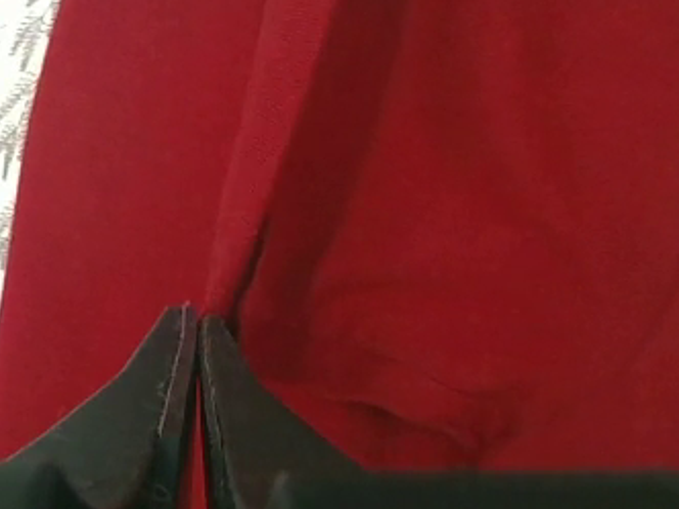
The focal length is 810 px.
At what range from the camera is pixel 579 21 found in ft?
0.62

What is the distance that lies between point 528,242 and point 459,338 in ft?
0.09

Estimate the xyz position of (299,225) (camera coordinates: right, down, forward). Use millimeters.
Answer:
(-10, -7, 190)

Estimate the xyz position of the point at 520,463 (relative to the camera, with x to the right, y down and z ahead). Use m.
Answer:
(0.039, 0.046, 0.189)

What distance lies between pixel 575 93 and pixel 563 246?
34 millimetres

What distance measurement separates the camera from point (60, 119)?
0.21 m

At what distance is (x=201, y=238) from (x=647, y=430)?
0.11 m

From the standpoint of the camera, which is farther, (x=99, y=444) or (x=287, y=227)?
(x=287, y=227)

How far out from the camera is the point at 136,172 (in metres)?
0.21

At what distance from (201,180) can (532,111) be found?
0.08 meters

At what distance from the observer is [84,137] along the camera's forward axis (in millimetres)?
215

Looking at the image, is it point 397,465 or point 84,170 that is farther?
point 84,170

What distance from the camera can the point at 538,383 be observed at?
0.18 metres

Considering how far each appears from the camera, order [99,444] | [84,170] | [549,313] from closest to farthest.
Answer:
[99,444] → [549,313] → [84,170]

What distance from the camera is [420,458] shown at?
0.626 ft

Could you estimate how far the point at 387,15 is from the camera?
19.3cm

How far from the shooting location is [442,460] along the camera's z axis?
0.624ft

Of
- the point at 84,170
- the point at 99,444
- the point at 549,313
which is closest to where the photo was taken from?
the point at 99,444

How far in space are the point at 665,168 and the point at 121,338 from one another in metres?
0.13

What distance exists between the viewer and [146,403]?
96mm

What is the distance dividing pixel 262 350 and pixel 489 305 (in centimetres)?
5.4

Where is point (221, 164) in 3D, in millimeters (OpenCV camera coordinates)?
(-31, -24, 212)

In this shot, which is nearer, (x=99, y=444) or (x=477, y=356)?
(x=99, y=444)
